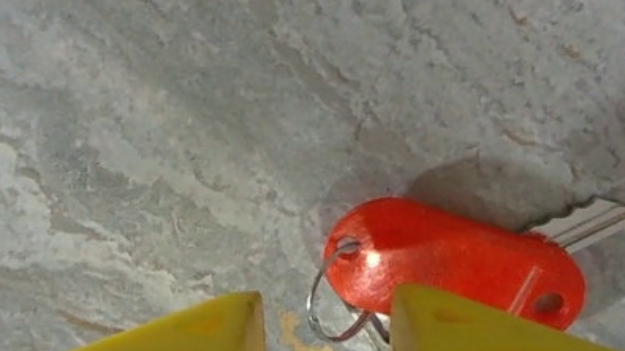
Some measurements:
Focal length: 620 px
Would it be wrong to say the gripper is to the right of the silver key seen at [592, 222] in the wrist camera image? Yes
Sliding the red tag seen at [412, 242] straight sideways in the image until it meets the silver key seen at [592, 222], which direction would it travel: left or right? Right
